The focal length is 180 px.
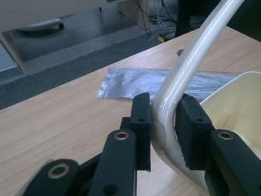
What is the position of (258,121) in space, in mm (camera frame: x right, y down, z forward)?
(221, 40, 287)

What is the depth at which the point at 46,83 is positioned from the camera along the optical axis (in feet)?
4.414

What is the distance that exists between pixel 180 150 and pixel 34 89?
1.410 meters

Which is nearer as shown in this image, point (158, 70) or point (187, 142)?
point (187, 142)

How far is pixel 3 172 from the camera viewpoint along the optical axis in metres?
0.325

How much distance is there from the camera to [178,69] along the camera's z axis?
0.310ft

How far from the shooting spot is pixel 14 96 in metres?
1.271

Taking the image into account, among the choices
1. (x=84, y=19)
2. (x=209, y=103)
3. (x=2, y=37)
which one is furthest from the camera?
(x=84, y=19)

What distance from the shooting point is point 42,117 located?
1.308ft

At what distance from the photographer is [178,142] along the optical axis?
0.300ft

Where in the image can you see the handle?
(193,57)

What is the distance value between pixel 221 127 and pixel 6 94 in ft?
4.618

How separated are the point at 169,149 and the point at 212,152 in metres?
0.025

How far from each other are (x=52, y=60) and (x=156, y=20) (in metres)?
1.100

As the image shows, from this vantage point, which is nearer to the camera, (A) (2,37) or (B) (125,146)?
(B) (125,146)

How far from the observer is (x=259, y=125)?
289 millimetres

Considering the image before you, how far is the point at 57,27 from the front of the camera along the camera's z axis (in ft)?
6.107

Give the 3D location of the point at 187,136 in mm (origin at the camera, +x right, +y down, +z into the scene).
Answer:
(26, 17, 78)
